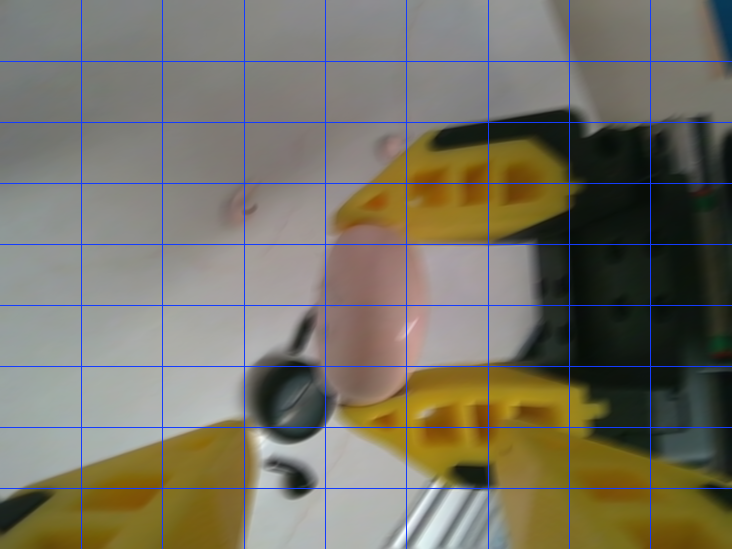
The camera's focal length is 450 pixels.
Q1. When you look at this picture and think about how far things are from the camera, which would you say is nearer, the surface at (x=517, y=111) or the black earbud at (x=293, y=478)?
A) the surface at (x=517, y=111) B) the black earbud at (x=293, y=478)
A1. B

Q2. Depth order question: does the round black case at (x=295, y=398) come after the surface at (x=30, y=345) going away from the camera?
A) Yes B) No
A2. A

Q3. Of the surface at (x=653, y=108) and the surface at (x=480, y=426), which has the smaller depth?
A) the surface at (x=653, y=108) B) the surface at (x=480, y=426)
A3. B

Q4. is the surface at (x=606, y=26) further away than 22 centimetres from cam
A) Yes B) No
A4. A

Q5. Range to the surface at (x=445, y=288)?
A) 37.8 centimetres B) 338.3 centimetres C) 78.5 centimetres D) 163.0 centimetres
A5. A

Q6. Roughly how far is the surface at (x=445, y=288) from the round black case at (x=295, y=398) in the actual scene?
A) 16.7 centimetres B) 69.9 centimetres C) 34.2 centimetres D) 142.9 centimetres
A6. A

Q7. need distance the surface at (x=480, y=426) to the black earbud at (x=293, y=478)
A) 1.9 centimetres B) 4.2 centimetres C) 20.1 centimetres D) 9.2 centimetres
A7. C

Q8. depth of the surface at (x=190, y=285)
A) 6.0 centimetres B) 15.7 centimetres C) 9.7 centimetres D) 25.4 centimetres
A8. D

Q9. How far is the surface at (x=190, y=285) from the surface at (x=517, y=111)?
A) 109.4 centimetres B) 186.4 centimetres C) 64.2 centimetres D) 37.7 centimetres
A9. D

